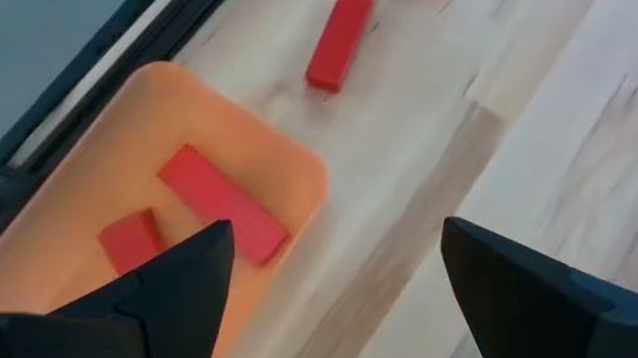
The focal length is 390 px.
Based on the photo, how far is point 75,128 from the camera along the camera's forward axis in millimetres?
262

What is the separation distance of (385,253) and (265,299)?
0.267 feet

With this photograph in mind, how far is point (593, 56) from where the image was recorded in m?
0.284

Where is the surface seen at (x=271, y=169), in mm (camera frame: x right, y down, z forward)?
(-32, -7, 265)

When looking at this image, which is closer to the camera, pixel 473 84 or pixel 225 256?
pixel 225 256

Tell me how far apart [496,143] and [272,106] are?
15.5cm

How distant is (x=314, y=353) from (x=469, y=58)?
0.743 feet

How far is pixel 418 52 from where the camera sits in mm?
286

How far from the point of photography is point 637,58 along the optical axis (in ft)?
0.930

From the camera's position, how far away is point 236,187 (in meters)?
0.248

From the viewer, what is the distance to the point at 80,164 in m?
0.211

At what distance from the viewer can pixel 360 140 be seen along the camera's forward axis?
0.890ft

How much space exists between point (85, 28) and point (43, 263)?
125.6 centimetres

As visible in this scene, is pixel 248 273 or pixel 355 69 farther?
pixel 355 69

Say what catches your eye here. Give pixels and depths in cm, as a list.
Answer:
- orange tray (90, 189): 23.1 cm

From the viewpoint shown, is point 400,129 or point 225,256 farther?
point 400,129

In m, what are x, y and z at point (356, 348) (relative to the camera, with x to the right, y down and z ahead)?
(0.022, 0.103, 0.242)

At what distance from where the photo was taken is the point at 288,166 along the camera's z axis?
0.266 m
